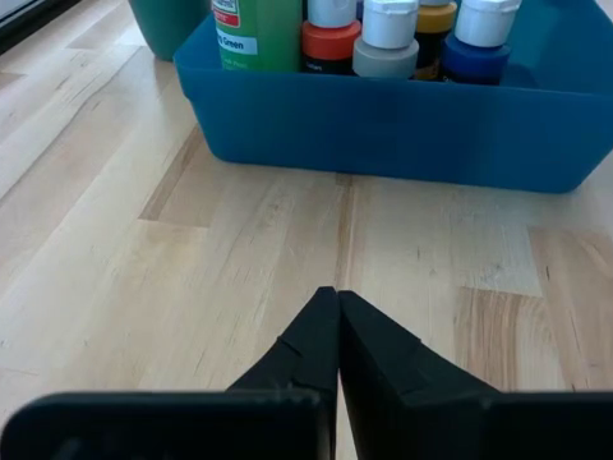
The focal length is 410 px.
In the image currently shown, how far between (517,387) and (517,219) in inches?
4.04

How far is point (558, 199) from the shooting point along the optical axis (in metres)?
0.248

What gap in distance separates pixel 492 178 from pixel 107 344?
0.226 m

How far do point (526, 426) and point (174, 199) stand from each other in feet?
0.787

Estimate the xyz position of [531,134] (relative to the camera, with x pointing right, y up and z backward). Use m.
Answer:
(0.118, 0.050, -0.218)

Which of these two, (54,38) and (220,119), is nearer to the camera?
(220,119)

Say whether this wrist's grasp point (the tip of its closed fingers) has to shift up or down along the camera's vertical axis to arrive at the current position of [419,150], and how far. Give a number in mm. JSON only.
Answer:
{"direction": "up", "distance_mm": 66}

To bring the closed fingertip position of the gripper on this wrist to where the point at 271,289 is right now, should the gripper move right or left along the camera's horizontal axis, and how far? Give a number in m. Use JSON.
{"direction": "left", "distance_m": 0.026}

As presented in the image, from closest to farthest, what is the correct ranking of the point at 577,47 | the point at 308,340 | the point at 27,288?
the point at 308,340 → the point at 27,288 → the point at 577,47

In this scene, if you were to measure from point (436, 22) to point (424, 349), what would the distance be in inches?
8.18

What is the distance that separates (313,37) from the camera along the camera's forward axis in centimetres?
22.6

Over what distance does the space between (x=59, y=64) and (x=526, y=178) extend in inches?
15.72

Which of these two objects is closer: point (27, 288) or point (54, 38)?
point (27, 288)

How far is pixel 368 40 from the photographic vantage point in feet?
0.684

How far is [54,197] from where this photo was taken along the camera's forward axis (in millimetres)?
254

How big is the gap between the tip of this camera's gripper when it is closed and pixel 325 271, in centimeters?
10.4

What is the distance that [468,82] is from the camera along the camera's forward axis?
0.220m

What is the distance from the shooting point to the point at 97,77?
35.6 cm

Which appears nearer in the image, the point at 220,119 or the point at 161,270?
the point at 161,270

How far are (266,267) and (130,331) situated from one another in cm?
7.2

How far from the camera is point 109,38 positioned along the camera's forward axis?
0.412 metres

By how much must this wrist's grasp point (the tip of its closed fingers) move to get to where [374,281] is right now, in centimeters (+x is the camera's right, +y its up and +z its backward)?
(2.6, -0.6, -10.0)

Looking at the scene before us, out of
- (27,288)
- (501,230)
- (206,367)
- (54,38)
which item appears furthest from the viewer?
(54,38)

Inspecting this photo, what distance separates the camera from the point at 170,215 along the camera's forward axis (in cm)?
24.2

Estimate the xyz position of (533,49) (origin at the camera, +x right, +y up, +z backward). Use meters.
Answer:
(0.190, 0.151, -0.348)

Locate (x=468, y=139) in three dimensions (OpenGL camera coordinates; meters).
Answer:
(0.088, 0.049, -0.227)

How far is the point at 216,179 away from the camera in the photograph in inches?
10.38
